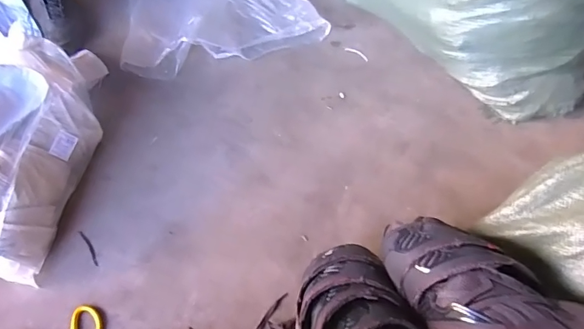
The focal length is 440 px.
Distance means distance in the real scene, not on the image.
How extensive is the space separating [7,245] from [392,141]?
78.0cm

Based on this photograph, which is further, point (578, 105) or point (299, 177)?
point (578, 105)

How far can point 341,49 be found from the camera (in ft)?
3.70

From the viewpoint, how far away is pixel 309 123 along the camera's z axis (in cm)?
98.6

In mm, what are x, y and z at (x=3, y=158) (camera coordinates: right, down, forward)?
(-504, -9, 705)

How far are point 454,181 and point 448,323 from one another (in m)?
0.40

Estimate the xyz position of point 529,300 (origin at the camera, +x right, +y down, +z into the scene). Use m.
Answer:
(0.301, 0.173, 0.613)

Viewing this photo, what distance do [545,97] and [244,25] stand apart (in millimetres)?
714

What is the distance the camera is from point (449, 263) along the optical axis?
2.045 feet

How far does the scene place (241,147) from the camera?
94.2 centimetres

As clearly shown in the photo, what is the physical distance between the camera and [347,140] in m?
0.97

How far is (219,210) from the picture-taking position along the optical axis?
867 millimetres

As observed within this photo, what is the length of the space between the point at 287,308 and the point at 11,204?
504 mm

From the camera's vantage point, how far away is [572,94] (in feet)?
3.21

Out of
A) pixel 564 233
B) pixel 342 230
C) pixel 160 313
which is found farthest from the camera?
pixel 342 230

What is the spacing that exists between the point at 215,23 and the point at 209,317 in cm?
74.3

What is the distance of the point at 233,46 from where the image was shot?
3.631 feet

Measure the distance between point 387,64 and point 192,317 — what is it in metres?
0.74

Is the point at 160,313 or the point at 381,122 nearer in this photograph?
the point at 160,313

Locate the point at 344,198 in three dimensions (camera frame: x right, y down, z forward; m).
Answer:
(0.100, 0.067, 0.902)

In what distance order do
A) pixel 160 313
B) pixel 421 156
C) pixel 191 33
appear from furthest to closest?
1. pixel 191 33
2. pixel 421 156
3. pixel 160 313

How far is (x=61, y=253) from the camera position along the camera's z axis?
0.80m

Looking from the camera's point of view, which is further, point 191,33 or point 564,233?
point 191,33
